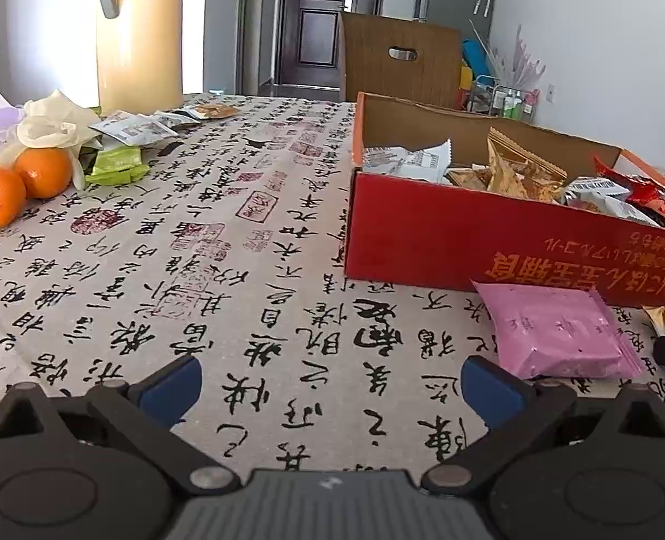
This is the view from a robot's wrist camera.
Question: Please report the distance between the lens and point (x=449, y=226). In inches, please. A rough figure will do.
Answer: 8 in

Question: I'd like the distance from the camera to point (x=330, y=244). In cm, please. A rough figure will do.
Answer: 28 cm

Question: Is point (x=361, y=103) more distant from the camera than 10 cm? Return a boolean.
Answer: True

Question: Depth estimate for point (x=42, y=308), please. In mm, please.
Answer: 192 mm

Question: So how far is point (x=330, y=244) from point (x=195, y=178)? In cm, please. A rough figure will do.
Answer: 16 cm

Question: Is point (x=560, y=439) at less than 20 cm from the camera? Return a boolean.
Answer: True

